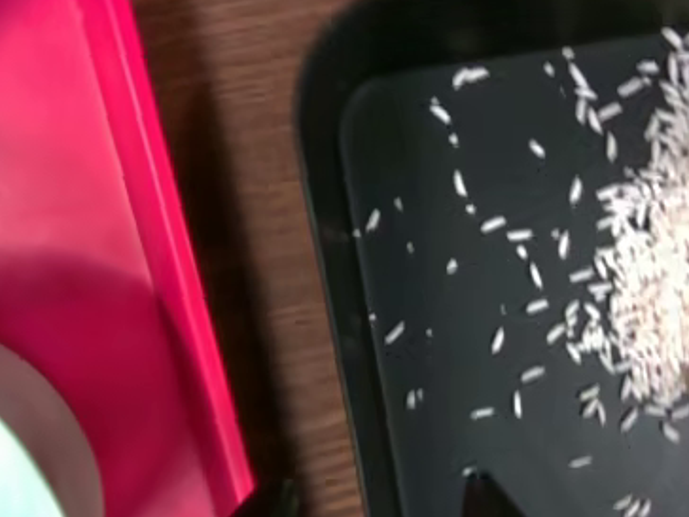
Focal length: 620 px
<question>What depth would a depth sensor at the camera report for the red plastic serving tray at <10, 218>? In inches, please. Leave out the unit.</question>
<answer>6.3</answer>
<question>depth of the flat black rectangular tray at <434, 341>
In inches, please. Leave out the unit.</question>
<answer>6.7</answer>
<question>Any idea how far the flat black rectangular tray at <434, 341> is from the spot at pixel <652, 356>? In inches, please. Leave out the unit.</question>
<answer>2.5</answer>
<question>What's the depth of the spot at pixel <108, 343> in this frame? In inches, please. Leave out the unit.</question>
<answer>6.5</answer>
